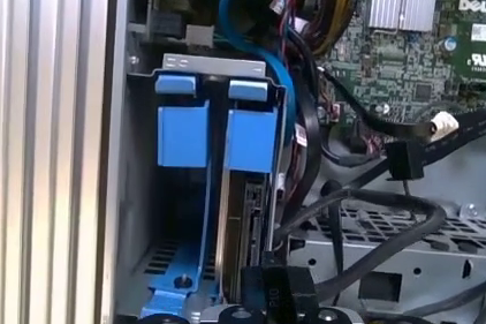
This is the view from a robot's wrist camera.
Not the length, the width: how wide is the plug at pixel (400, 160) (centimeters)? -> Somewhere near 1.2 cm.
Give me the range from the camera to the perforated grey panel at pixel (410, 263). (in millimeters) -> About 261 mm from the camera.
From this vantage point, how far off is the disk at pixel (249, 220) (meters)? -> Roughly 0.207 m from the viewpoint.
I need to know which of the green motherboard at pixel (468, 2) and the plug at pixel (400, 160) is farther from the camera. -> The green motherboard, I'd say.
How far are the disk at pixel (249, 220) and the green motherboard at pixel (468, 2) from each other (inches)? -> Best guess: 9.1 in.
